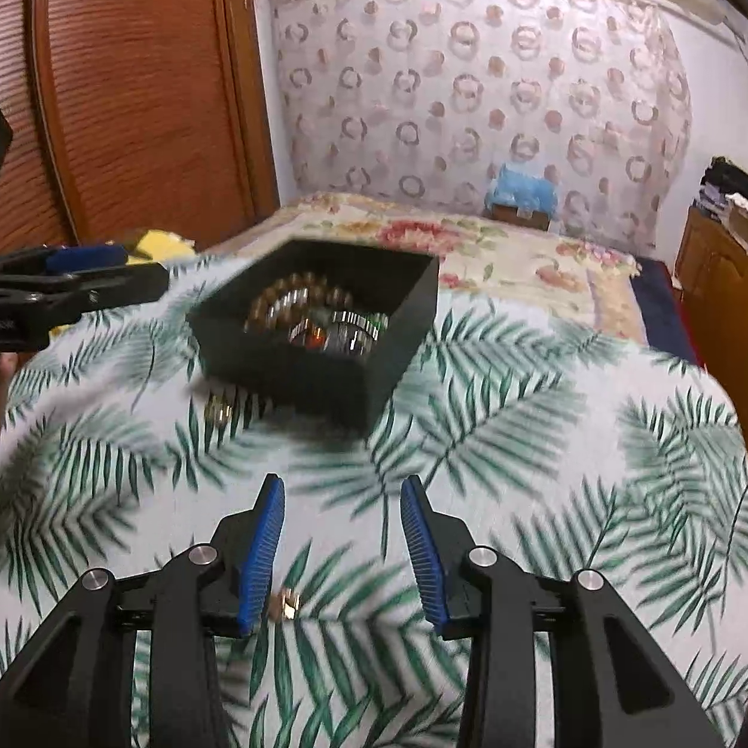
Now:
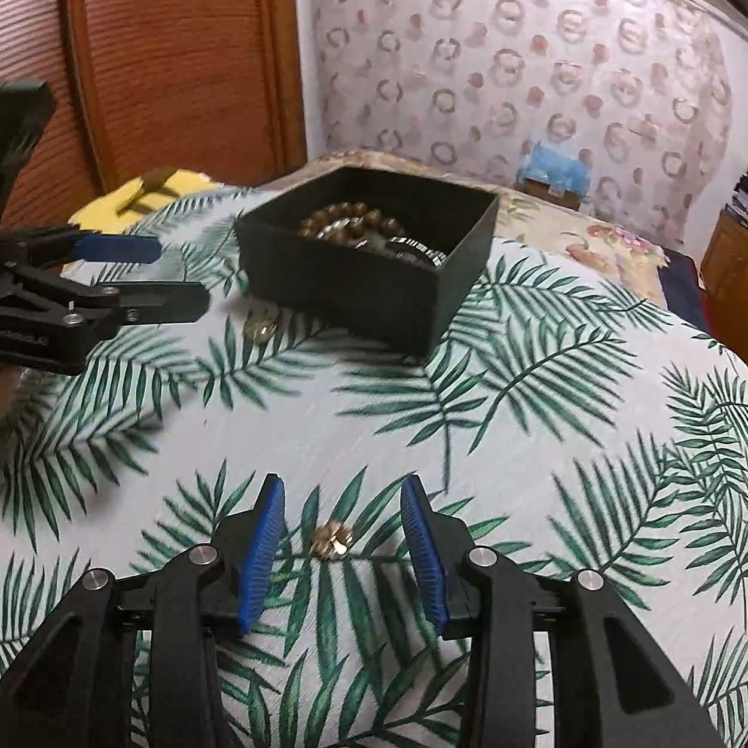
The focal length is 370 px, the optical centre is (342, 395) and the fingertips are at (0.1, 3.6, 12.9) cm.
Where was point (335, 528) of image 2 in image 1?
[286, 594]
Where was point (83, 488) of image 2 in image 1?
[76, 561]
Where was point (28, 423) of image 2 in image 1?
[24, 502]
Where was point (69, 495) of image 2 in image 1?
[64, 567]
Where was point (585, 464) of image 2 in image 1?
[524, 520]
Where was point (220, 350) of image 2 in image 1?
[185, 433]
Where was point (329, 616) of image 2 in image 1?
[284, 667]
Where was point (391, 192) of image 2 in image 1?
[335, 261]
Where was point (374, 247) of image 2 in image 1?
[318, 323]
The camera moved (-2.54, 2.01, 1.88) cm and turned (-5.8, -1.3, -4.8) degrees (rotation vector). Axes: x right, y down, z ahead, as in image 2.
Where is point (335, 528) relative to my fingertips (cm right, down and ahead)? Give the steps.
Match in image 1: (286, 594)
Lens distortion: too large to triangulate
Depth ≈ 13.3 cm
Right of the camera ≈ -0.3 cm
Down from the camera ≈ 5.0 cm
From the fingertips = (right, down, depth) - fingertips = (-0.3, 5.0, 13.3) - (0.1, 3.6, 12.9) = (-0.4, 1.4, 0.4) cm
Is that point where the fingertips would close? maybe
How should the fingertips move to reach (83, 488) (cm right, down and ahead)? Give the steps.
Match in image 1: (76, 561)
Lens distortion: too large to triangulate
Depth ≈ 14.9 cm
Right of the camera ≈ -13.2 cm
Down from the camera ≈ 4.8 cm
From the fingertips = (right, down, depth) - fingertips = (-13.2, 4.8, 14.9) - (0.1, 3.6, 12.9) = (-13.3, 1.2, 2.0) cm
Is that point where the fingertips would close? no
